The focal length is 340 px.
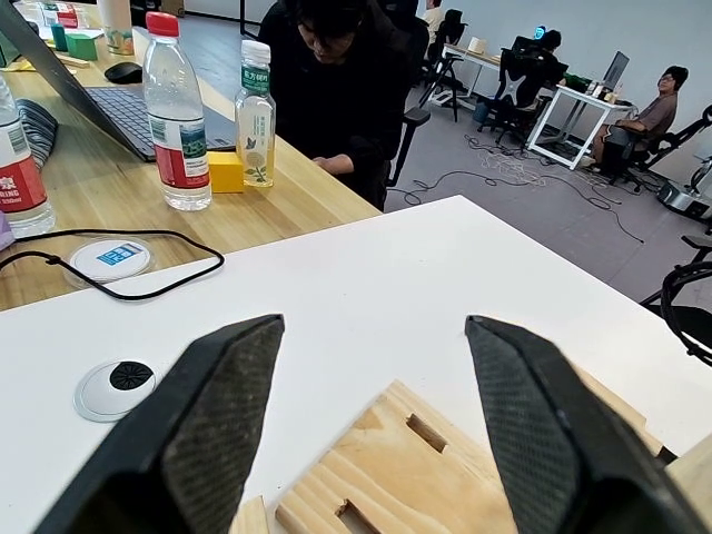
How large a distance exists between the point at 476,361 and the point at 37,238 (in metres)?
0.506

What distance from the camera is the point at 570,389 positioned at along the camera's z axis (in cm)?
6.1

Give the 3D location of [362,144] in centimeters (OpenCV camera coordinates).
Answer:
(-1.9, -48.5, 108.9)

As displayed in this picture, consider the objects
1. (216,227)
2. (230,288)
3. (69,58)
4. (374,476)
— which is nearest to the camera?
(374,476)

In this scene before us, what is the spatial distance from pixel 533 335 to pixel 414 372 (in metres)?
0.291

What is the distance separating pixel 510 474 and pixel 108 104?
3.040 ft

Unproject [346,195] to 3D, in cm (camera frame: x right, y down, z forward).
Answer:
(-4.1, -19.2, 65.3)

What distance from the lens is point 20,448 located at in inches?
8.95

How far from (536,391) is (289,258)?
41.0cm

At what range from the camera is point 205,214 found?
49.8 centimetres

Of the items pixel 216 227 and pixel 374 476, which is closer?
pixel 374 476

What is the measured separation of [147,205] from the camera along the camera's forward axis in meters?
0.482

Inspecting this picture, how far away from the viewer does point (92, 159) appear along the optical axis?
0.534 m

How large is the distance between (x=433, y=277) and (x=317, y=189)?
0.299 meters

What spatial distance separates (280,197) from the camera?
586 mm

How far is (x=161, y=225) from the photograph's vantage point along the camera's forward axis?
45.8 centimetres

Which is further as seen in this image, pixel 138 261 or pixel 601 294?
pixel 601 294

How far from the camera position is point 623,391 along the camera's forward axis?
41.4cm

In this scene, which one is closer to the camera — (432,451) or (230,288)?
(432,451)

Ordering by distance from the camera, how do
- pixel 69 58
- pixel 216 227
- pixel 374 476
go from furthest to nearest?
pixel 69 58 → pixel 216 227 → pixel 374 476

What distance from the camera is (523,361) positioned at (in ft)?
0.226

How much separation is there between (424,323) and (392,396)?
137mm

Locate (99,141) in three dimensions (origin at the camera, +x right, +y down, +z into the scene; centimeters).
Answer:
(-46.0, -26.1, 57.8)
